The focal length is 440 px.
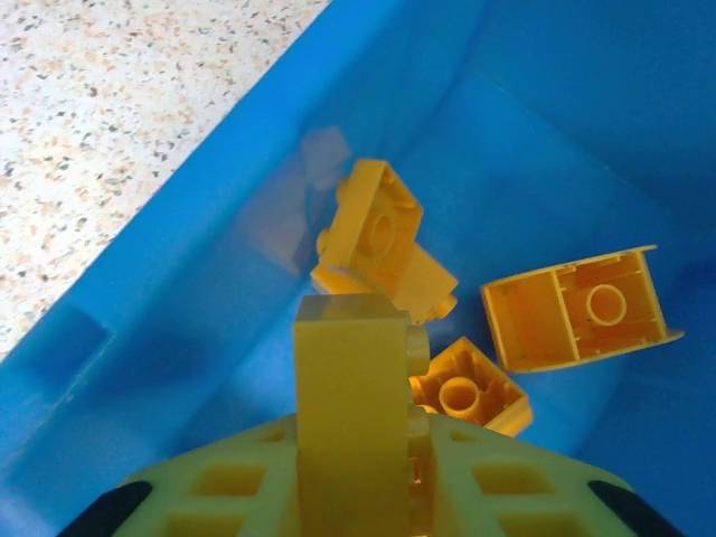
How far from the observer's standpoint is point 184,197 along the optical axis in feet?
0.22

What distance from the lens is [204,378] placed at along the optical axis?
134 millimetres

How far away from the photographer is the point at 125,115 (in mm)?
182

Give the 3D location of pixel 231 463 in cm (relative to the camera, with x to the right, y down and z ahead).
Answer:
(-2.1, 3.1, 7.0)

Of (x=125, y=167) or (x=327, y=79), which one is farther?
(x=125, y=167)

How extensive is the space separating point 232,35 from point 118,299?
169 millimetres

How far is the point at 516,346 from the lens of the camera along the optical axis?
15.3cm

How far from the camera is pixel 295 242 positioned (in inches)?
4.88

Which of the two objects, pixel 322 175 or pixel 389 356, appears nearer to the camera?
pixel 389 356

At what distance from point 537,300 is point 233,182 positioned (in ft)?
0.37

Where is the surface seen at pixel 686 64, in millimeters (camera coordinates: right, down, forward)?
(101, -64, 134)

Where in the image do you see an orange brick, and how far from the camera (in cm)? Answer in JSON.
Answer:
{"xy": [348, 379], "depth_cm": 7.4}

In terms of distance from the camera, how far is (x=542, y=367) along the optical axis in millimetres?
138

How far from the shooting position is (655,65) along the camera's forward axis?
0.14 metres

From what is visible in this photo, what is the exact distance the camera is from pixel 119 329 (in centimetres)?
6.4

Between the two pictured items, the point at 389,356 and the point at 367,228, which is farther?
the point at 367,228

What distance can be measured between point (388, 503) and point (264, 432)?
0.03 meters

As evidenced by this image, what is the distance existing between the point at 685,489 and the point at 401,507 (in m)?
0.11
